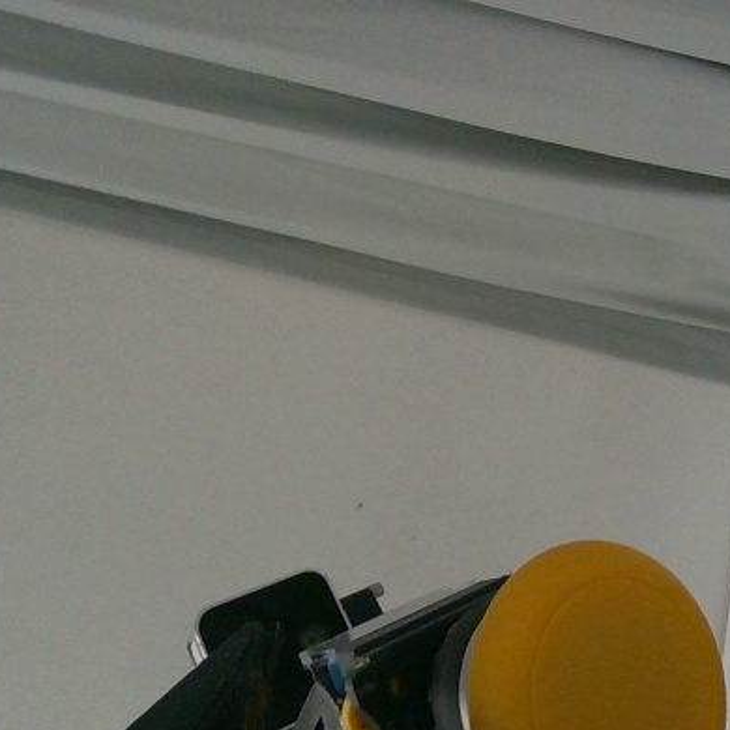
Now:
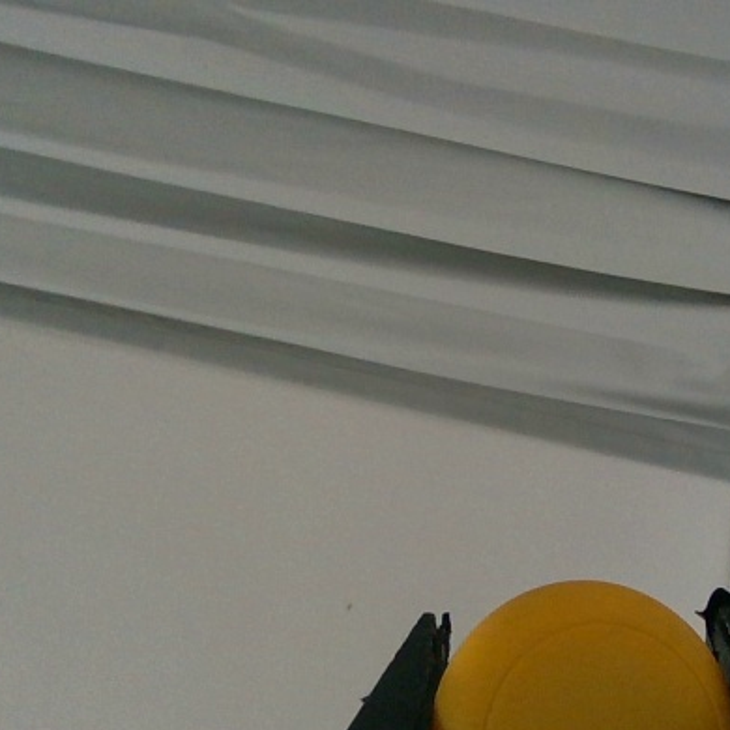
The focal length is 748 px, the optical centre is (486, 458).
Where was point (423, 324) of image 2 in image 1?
[438, 216]
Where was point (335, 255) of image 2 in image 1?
[347, 136]
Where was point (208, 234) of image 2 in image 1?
[213, 111]
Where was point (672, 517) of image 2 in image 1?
[688, 424]
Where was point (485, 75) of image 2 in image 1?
out of view
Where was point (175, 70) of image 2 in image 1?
out of view
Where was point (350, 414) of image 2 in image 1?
[361, 313]
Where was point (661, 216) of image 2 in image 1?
[694, 91]
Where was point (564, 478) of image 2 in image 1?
[579, 382]
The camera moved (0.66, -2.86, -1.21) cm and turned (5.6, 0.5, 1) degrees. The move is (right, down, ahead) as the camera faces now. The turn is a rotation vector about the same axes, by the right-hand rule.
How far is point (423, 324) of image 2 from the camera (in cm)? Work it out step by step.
In image 1: (438, 216)
Lens distortion: small
Corrected for the turn = (438, 216) rotated by (-5.6, -0.5, -1) degrees = (429, 295)
Disparity in y = 295 - 324 = -29 px
Pixels from centre = 295 - 458 = -163 px
Depth = (focal length * move down - pixels from centre * move ahead) / disparity = (748 * (-2.86) - (-163) * (-1.21)) / (-29) = (-2139.28 - 197.23) / (-29) = -2336.51 / (-29) = 80.6 cm
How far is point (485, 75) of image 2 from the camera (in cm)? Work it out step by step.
In image 1: out of view, so can't triangulate
Depth: about 47.2 cm
